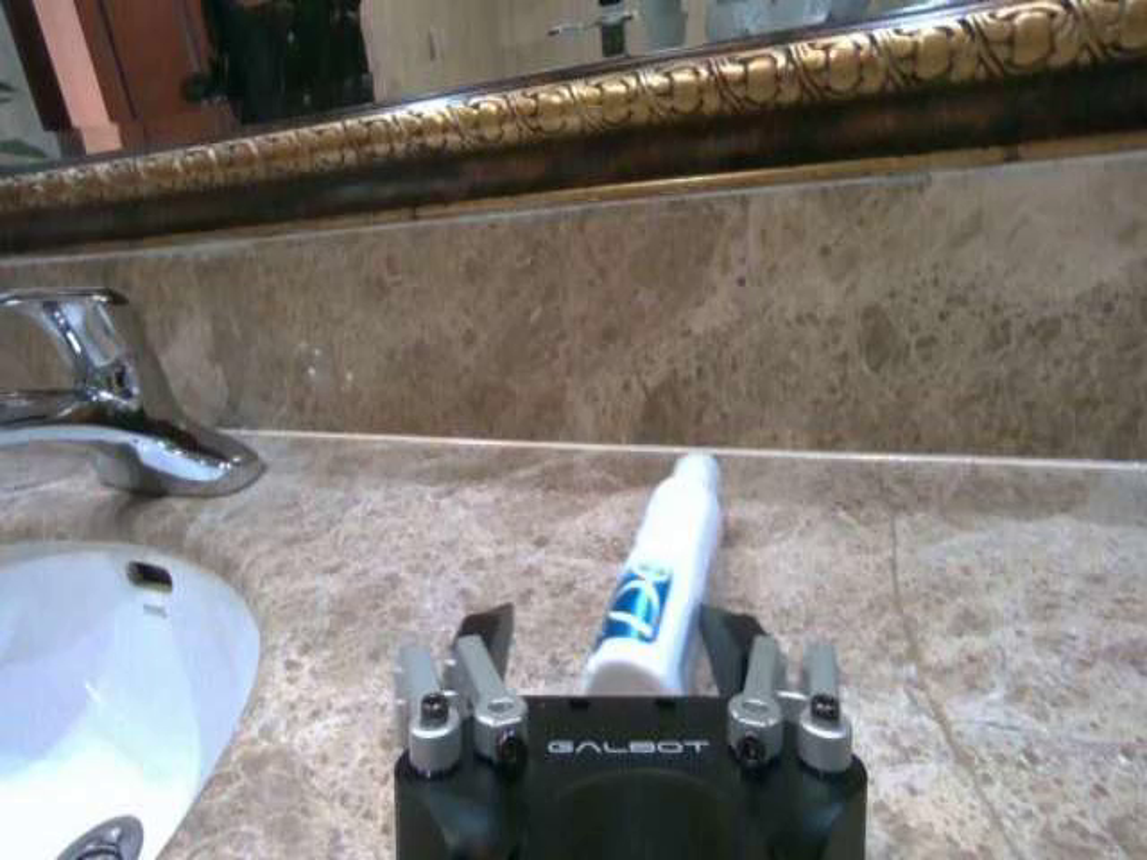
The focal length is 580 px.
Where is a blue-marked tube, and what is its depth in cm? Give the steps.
Pixel: (660, 579)
Endpoints: (621, 567), (708, 585)
Apparent span = √((708 - 621)² + (585 - 567)²) = 89 px
Physical span ≈ 3.6 cm
Distance from the camera = focal length × physical span / apparent span = 580 × 3.6 / 89 = 23.5 cm
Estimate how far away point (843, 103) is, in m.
0.299
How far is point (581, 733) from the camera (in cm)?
13.7
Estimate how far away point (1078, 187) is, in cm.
28.5
